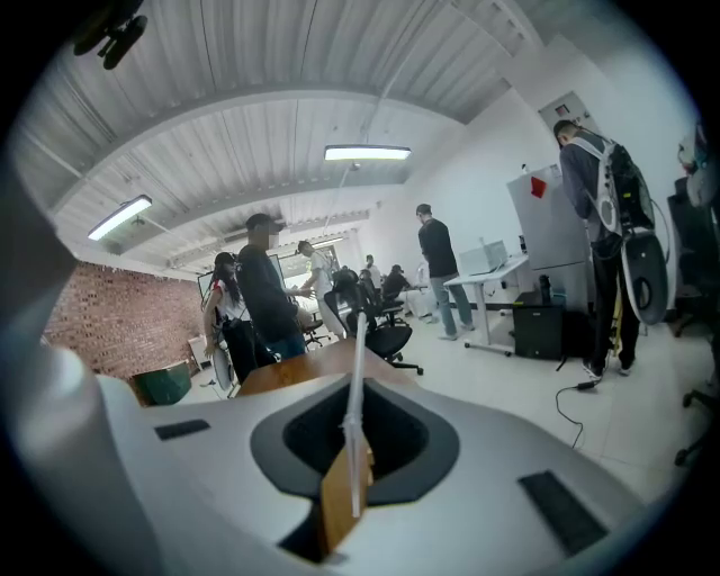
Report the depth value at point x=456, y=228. 264 cm.
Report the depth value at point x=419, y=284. 361 cm.
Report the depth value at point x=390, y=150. 192 cm.
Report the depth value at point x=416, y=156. 283 cm.
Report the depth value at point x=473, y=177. 205 cm.
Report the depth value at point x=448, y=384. 129 cm.
